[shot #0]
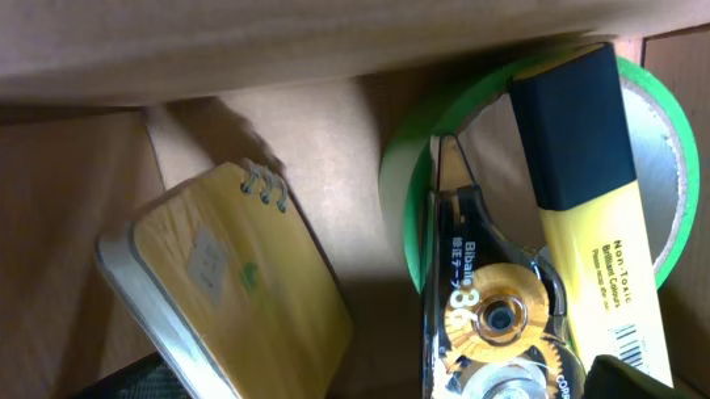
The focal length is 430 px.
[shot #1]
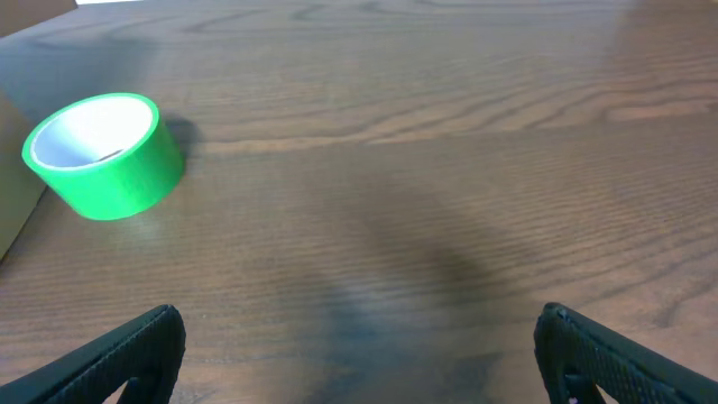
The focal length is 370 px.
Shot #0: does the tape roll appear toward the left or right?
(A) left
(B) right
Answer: (B) right
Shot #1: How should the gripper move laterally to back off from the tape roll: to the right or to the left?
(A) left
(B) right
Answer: (B) right
